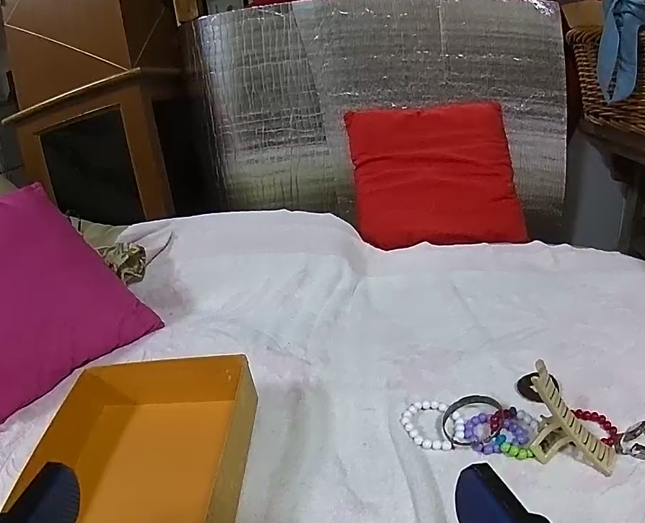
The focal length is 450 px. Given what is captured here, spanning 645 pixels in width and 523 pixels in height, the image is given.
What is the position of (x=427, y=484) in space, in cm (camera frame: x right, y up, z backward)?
(9.6, -18.7, -34.0)

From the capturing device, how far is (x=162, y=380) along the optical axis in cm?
44.9

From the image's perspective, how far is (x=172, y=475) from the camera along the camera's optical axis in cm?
36.3

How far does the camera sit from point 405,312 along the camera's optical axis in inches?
24.54

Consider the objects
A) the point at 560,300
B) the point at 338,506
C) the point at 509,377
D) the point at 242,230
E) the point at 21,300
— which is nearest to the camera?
the point at 338,506

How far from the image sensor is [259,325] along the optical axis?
2.084ft

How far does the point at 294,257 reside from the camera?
30.22 inches

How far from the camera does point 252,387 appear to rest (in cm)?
43.8

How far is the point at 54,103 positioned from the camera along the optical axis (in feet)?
3.053

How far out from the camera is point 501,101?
1058mm

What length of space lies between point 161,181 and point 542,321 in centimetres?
89.3

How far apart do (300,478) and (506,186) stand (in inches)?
33.97

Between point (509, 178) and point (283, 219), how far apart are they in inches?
21.94

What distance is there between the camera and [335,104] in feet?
3.693

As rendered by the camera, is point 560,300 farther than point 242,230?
No

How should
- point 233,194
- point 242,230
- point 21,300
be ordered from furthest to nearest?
1. point 233,194
2. point 242,230
3. point 21,300

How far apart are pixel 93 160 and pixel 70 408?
0.820 metres

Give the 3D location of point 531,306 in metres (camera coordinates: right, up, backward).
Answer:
(0.310, -0.055, -0.603)

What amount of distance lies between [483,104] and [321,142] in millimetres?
447

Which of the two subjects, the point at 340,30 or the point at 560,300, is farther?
the point at 340,30

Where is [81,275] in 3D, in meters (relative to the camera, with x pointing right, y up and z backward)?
(-0.373, -0.011, -0.618)

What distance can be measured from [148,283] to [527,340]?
0.640 m

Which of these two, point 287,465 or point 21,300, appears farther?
point 21,300
